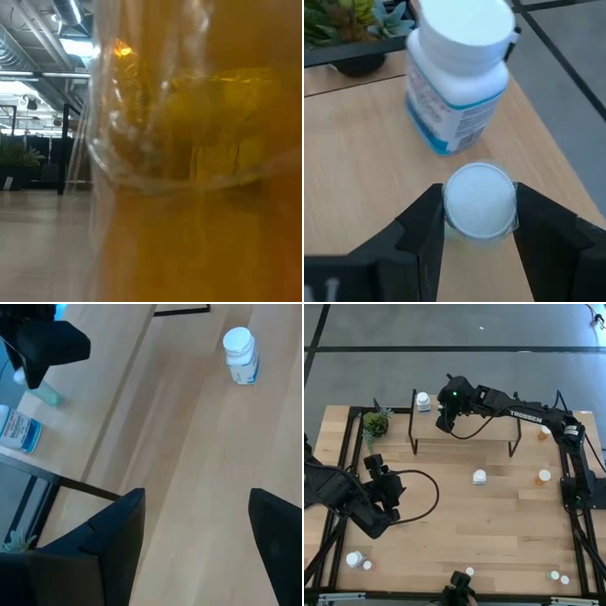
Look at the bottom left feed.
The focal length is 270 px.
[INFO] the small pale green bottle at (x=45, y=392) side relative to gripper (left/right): Left
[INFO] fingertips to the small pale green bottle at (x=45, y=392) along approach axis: 0.301 meters
